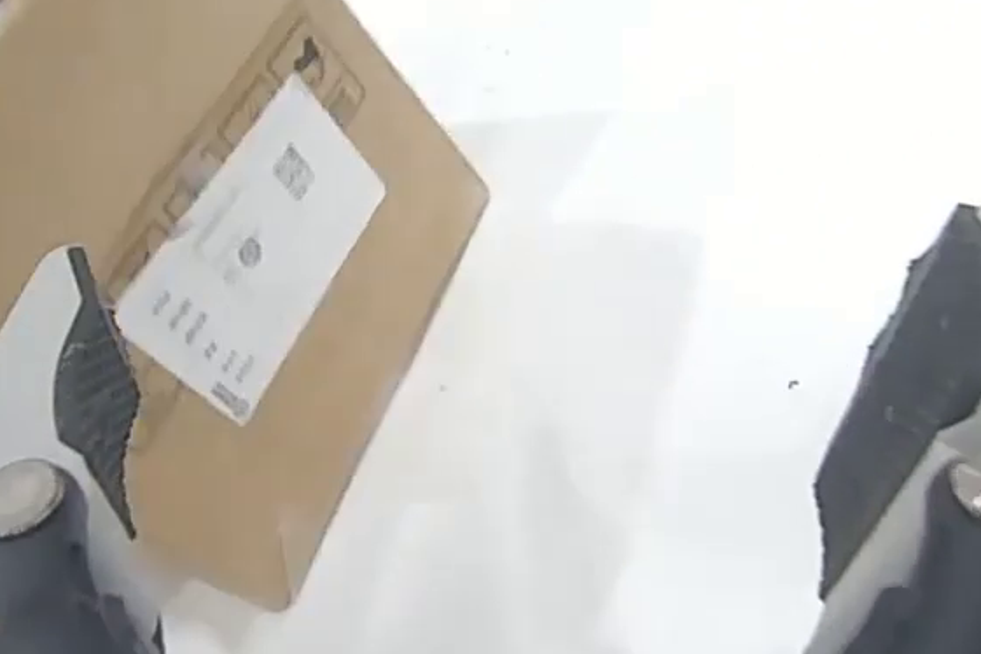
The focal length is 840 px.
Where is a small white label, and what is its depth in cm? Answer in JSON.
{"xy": [263, 257], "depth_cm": 35.1}
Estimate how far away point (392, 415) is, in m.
0.40
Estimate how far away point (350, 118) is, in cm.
38.7
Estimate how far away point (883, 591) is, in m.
0.07
